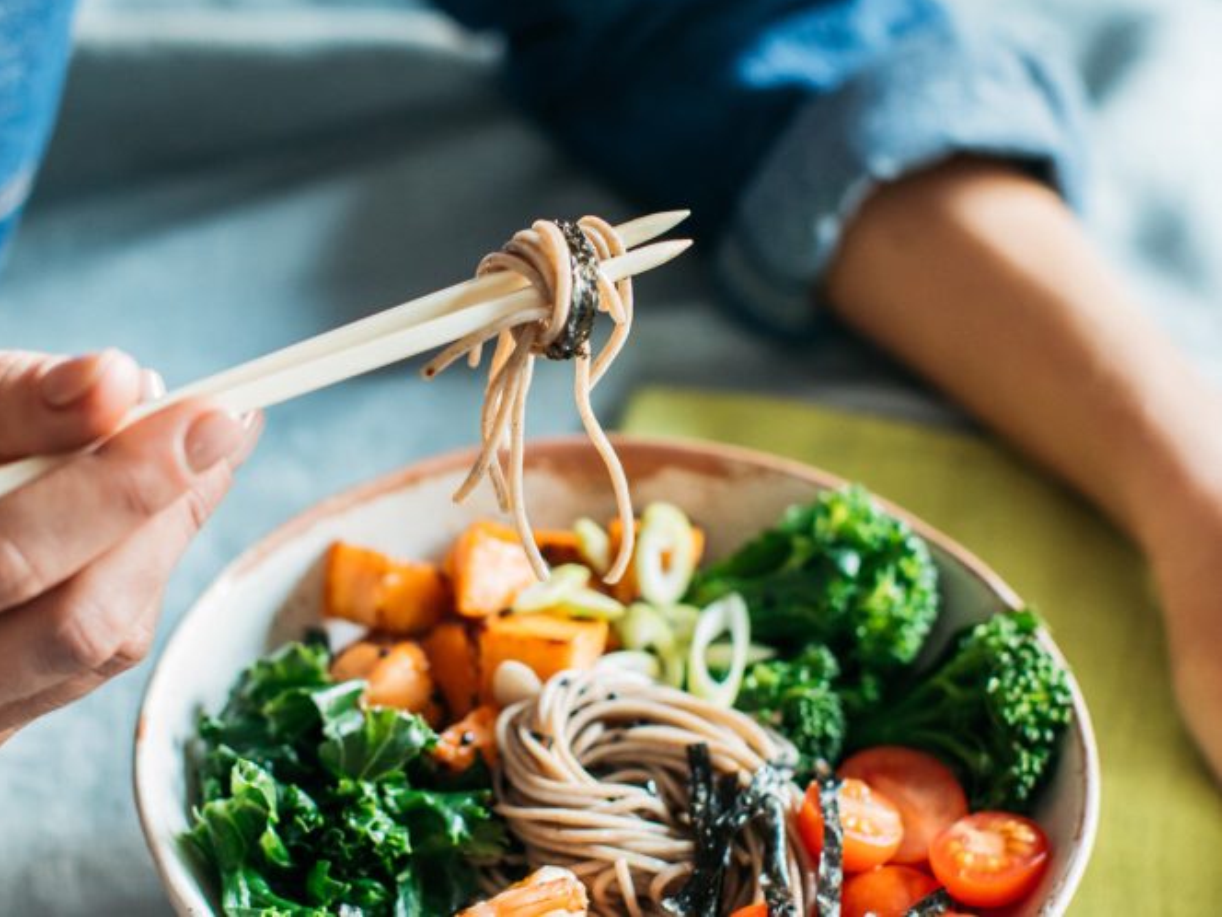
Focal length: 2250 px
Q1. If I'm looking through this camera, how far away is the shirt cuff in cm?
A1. Approximately 61.1 centimetres.

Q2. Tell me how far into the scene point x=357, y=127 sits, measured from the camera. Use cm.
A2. The camera is 74.8 centimetres from point x=357, y=127.

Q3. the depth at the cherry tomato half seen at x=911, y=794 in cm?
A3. The cherry tomato half seen at x=911, y=794 sits about 46.2 centimetres away.

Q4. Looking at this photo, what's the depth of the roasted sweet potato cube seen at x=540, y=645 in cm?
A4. It's 47.9 centimetres away.

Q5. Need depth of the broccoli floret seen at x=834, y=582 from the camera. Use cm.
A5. It's roughly 48.7 centimetres from the lens.

